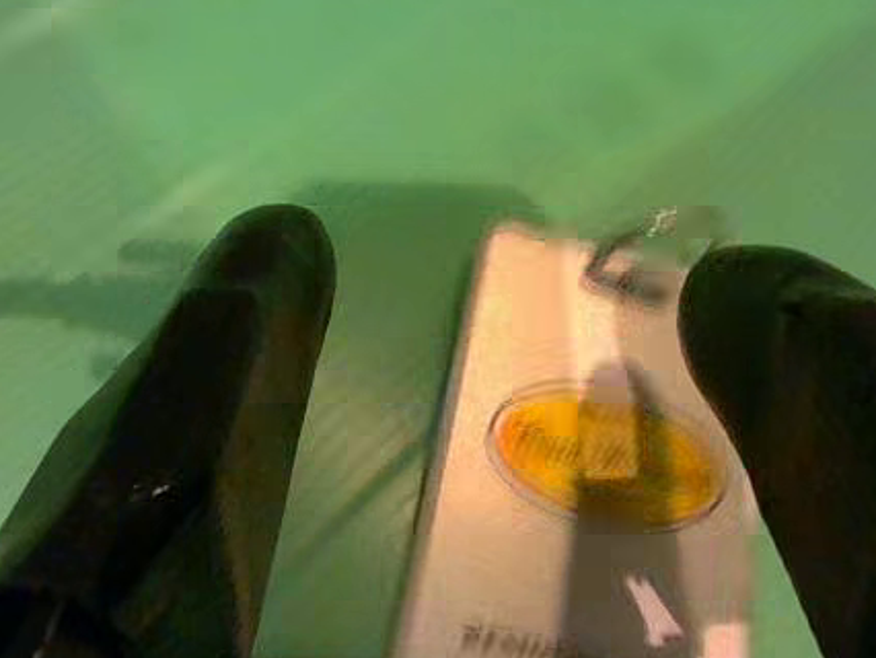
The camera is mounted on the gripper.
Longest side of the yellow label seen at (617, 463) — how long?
32mm
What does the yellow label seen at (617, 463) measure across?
16mm
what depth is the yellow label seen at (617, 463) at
114mm
